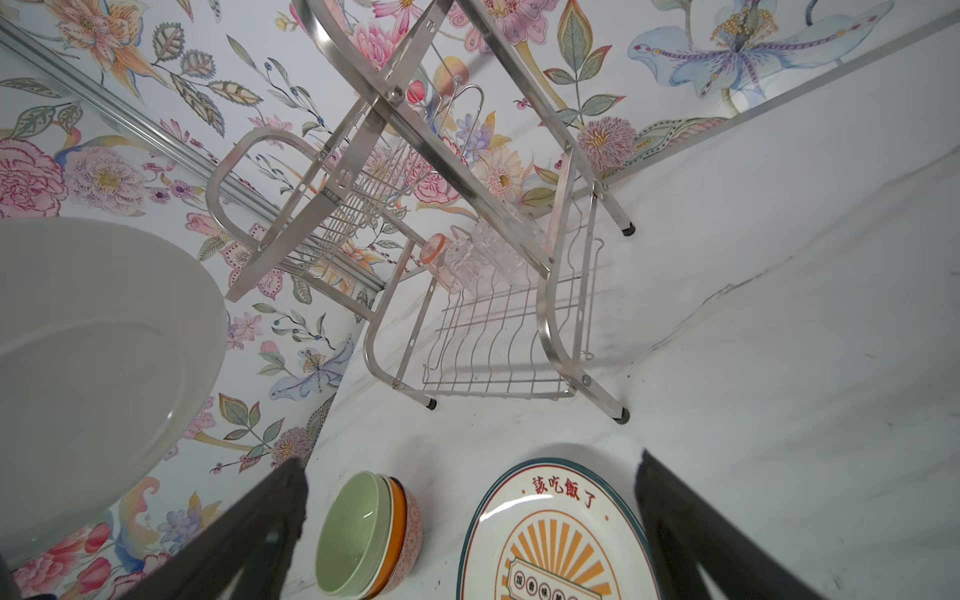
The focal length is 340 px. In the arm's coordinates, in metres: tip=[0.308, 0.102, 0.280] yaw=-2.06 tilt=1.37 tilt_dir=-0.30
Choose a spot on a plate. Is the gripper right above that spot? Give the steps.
Plate: at (555, 542)
Spot straight below the gripper: (728, 588)
Offset right in the picture ≈ -0.120 m
Offset up in the picture ≈ 0.039 m
Picture right, in the arm's axes = (cos(yaw), sin(yaw)) = (cos(-2.06), sin(-2.06)) = (-0.470, -0.883)
Picture up, in the arm's axes = (-sin(yaw), cos(yaw)) = (0.883, -0.470)
Move = offset right × picture right + offset up × picture up = -0.120 × (-0.470, -0.883) + 0.039 × (0.883, -0.470) = (0.091, 0.088) m
Target = tip + move = (0.308, 0.102) + (0.091, 0.088) = (0.399, 0.190) m
Length of the move = √(0.091² + 0.088²) = 0.127 m
Lined up (within 0.02 m)? 0.127 ≥ 0.02, so no
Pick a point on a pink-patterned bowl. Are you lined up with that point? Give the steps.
Pink-patterned bowl: at (415, 528)
Spot straight below the gripper: (728, 588)
Offset right in the picture ≈ -0.289 m
Offset up in the picture ≈ 0.073 m
Picture right, in the arm's axes = (cos(yaw), sin(yaw)) = (cos(-2.06), sin(-2.06)) = (-0.470, -0.883)
Picture up, in the arm's axes = (-sin(yaw), cos(yaw)) = (0.883, -0.470)
Move = offset right × picture right + offset up × picture up = -0.289 × (-0.470, -0.883) + 0.073 × (0.883, -0.470) = (0.200, 0.221) m
Target = tip + move = (0.308, 0.102) + (0.200, 0.221) = (0.508, 0.323) m
Length of the move = √(0.200² + 0.221²) = 0.298 m
Lined up (within 0.02 m)? 0.298 ≥ 0.02, so no
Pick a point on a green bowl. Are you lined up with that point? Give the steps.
Green bowl: at (351, 546)
Spot straight below the gripper: (728, 588)
Offset right in the picture ≈ -0.380 m
Offset up in the picture ≈ 0.065 m
Picture right, in the arm's axes = (cos(yaw), sin(yaw)) = (cos(-2.06), sin(-2.06)) = (-0.470, -0.883)
Picture up, in the arm's axes = (-sin(yaw), cos(yaw)) = (0.883, -0.470)
Move = offset right × picture right + offset up × picture up = -0.380 × (-0.470, -0.883) + 0.065 × (0.883, -0.470) = (0.236, 0.305) m
Target = tip + move = (0.308, 0.102) + (0.236, 0.305) = (0.544, 0.407) m
Length of the move = √(0.236² + 0.305²) = 0.386 m
Lined up (within 0.02 m)? 0.386 ≥ 0.02, so no
